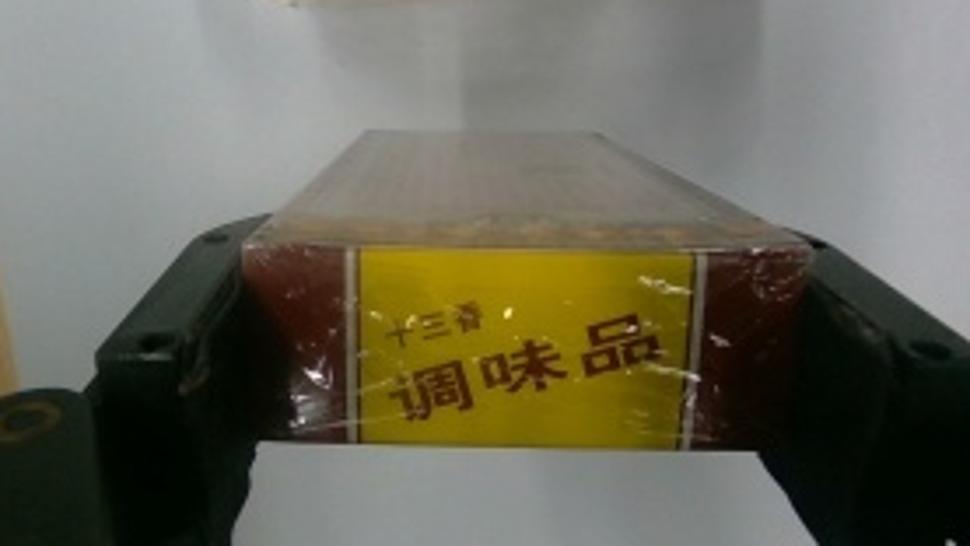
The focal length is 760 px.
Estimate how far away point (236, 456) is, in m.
0.07
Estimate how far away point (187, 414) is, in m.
0.06
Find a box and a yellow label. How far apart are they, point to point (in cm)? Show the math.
Box: at (513, 292), depth ~ 6.9 cm
Yellow label: at (523, 341), depth ~ 7.1 cm
Offset across the image ~ 0.5 cm
Depth offset = 7.1 - 6.9 = 0.2 cm
Total distance = sqrt(offset across the image**2 + depth offset**2) = sqrt(0.5**2 + 0.2**2) = 0.5 cm
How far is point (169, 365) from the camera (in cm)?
6.2
